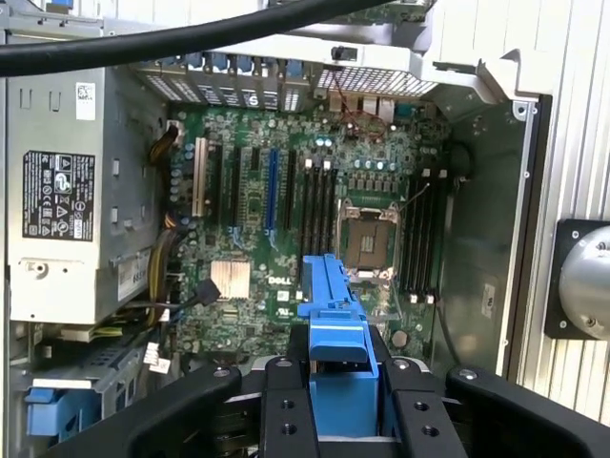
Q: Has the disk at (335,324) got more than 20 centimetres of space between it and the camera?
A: No
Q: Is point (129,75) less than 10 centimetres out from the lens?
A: No
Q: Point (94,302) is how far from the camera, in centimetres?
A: 28.5 centimetres or so.
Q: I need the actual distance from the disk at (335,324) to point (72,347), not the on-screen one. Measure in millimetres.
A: About 335 millimetres, straight-line.
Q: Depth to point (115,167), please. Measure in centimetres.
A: 29.7 centimetres, roughly.
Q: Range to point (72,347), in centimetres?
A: Maybe 35.1 centimetres.
